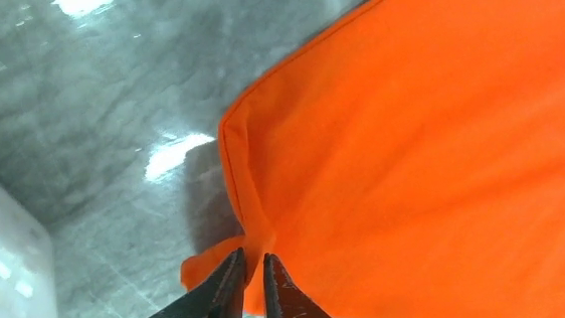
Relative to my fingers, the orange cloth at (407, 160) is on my right.
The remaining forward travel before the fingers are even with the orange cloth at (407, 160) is 8 cm.
